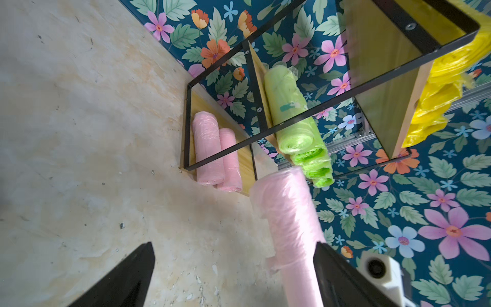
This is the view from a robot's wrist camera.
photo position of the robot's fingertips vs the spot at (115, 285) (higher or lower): higher
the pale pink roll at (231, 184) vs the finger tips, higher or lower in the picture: higher
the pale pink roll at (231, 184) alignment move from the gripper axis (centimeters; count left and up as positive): 1.3, -12.0
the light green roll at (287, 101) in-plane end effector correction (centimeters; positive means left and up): -7.4, 3.9
